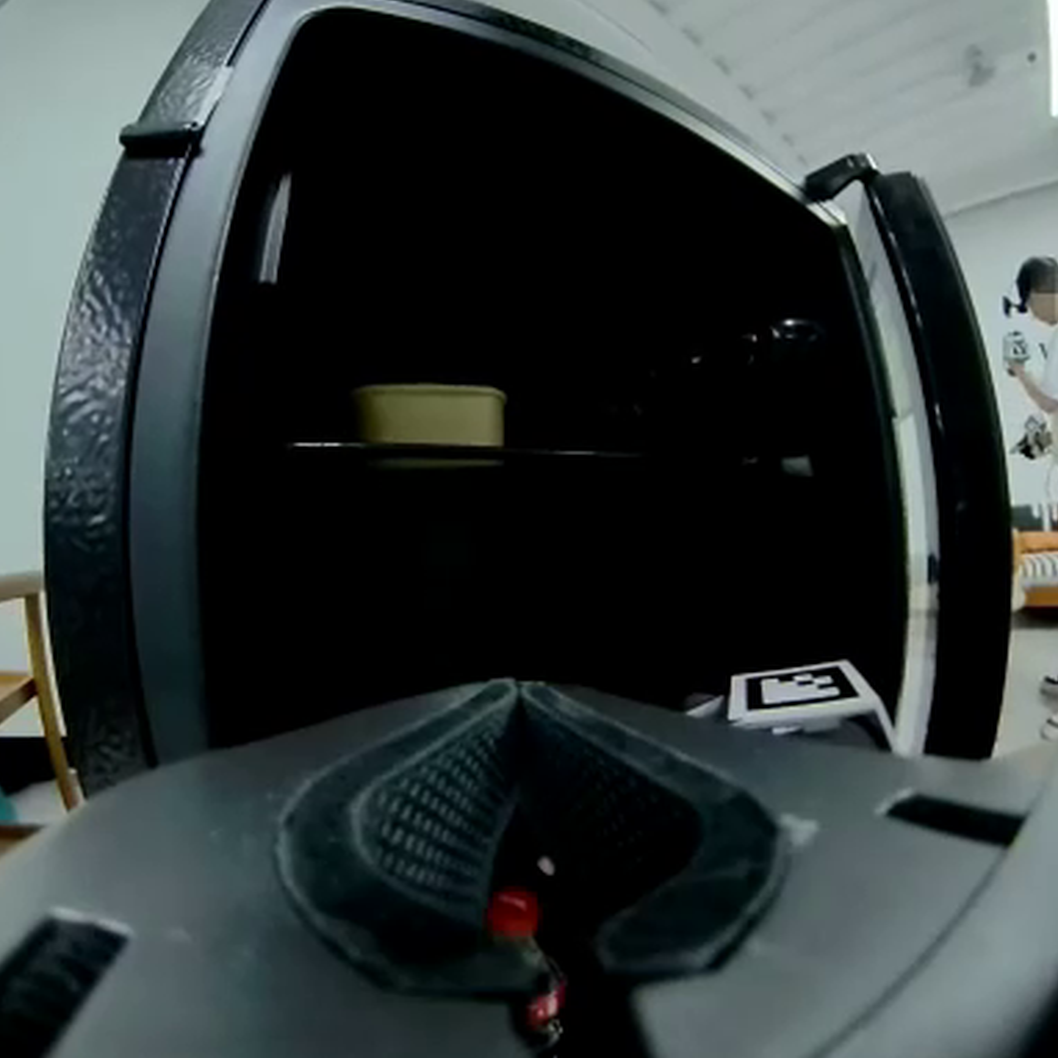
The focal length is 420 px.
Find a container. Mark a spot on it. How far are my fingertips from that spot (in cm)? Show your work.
Where the fingertips would meet: pixel (545, 667), depth ≈ 11.0 cm
Container: pixel (430, 414), depth ≈ 24.3 cm
Forward = object depth − fingertip depth = 24.3 − 11.0 = 13.3 cm
Right of the fingertips ≈ -5.9 cm
Down from the fingertips ≈ -9.0 cm
Distance = √(forward² + right² + down²) = √(13.3² + (-5.9)² + (-9.0)²) = 17.1 cm
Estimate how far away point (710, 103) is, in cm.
150.3
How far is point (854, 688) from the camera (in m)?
0.155
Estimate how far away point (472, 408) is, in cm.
25.5
